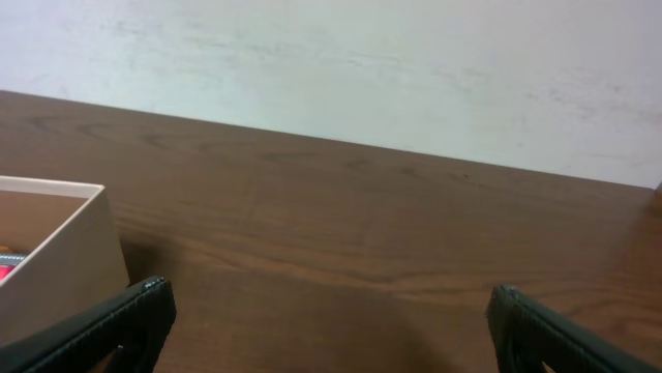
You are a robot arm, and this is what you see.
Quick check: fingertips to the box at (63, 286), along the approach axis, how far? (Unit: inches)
3.4

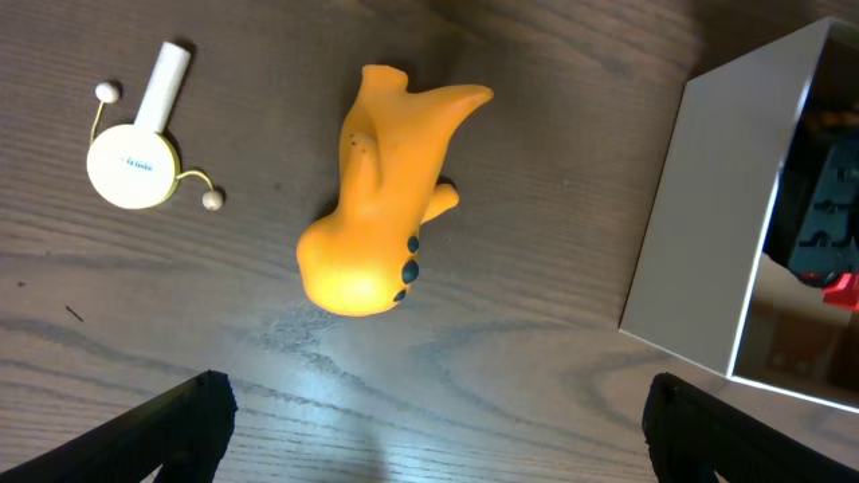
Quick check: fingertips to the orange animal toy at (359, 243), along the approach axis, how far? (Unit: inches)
5.2

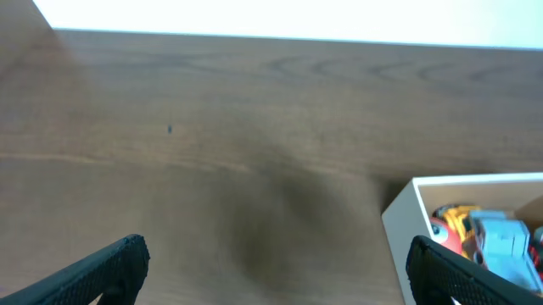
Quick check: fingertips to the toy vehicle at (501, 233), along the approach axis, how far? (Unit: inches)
5.6

